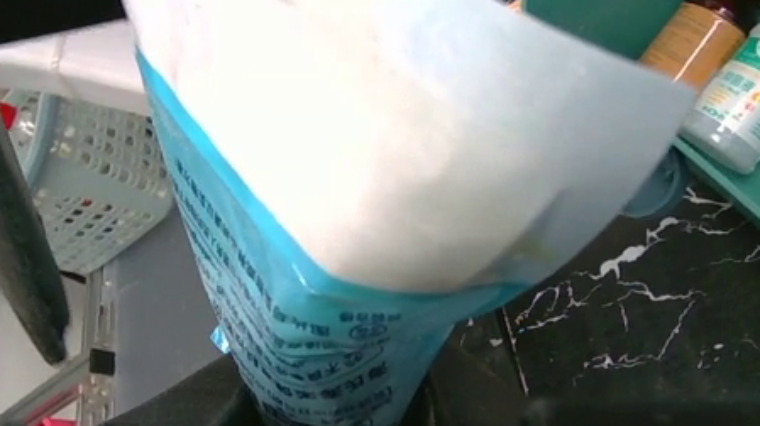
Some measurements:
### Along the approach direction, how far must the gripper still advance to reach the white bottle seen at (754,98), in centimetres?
16.4 cm

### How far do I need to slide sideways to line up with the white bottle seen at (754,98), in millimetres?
right 187 mm

